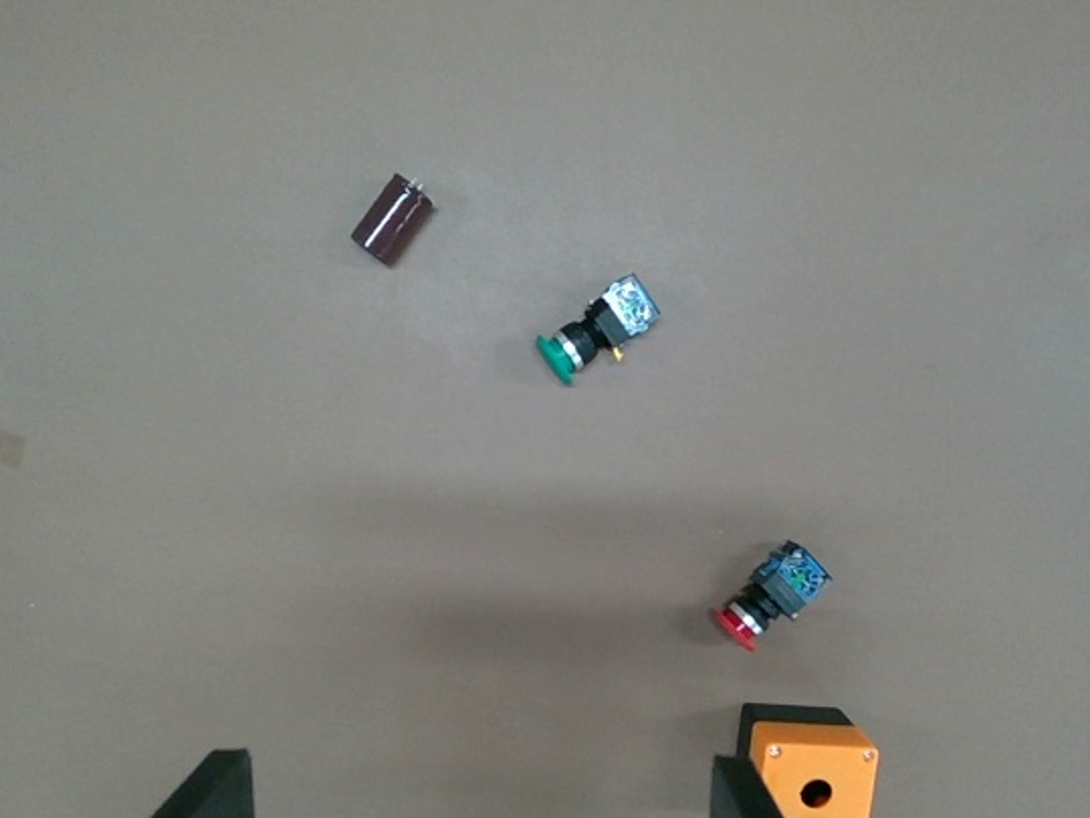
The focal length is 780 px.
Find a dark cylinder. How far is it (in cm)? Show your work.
Pixel: (394, 219)
Opposite edges: (368, 253), (417, 184)
Apparent size = sqrt((417 - 368)^2 + (253 - 184)^2) = 85 px
True size ≈ 5.4 cm
Depth = focal length * true size / apparent size = 780 * 5.4 / 85 = 49.6 cm
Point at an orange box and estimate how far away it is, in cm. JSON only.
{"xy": [816, 774], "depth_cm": 52.3}
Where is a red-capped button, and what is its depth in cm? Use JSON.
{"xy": [770, 594], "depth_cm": 53.7}
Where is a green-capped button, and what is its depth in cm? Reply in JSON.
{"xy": [594, 334], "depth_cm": 51.1}
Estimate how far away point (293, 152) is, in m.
0.51
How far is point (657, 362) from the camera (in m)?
0.54
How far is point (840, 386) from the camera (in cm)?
54.0
